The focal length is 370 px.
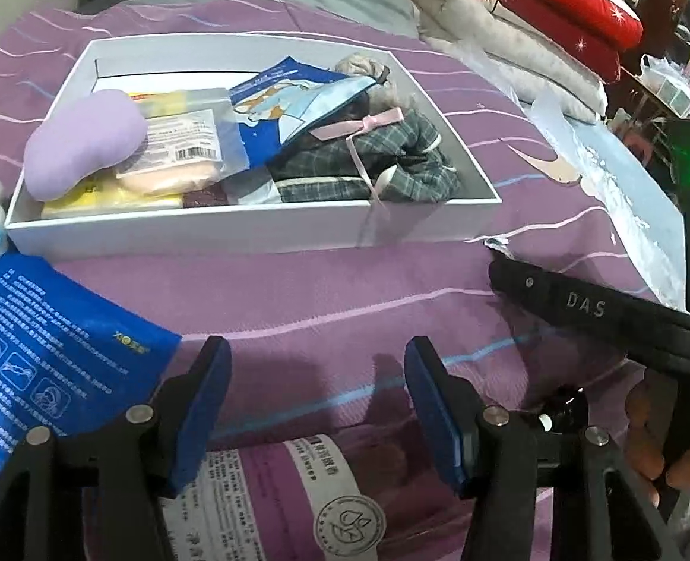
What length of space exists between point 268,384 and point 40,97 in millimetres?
257

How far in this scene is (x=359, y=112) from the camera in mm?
163

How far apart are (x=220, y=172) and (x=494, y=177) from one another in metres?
0.211

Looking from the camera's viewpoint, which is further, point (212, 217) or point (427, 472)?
point (212, 217)

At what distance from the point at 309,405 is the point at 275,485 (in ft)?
0.168

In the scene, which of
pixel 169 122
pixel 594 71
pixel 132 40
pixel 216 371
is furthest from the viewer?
pixel 594 71

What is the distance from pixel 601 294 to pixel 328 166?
13.6 cm

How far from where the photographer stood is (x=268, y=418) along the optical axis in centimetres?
12.2

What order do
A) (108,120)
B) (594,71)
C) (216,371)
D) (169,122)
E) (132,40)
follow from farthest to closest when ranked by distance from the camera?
(594,71) > (132,40) > (169,122) > (108,120) > (216,371)

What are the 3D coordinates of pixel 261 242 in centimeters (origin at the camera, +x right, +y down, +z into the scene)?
(-3.8, -1.7, 16.4)

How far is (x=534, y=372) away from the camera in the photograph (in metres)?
0.164

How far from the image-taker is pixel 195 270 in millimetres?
152

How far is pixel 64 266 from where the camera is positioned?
0.129 m

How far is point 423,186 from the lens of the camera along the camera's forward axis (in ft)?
0.530

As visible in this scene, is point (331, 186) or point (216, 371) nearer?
point (216, 371)

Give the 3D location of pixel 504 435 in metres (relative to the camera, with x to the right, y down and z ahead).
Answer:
(0.036, 0.035, 0.071)

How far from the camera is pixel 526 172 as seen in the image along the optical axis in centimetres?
27.4

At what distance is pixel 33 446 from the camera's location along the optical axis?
5.2 centimetres

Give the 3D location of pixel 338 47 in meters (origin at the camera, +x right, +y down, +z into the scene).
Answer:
(-0.002, -0.201, 0.270)

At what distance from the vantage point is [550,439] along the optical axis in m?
0.072

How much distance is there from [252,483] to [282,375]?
0.193 ft

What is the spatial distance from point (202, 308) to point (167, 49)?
0.221 metres
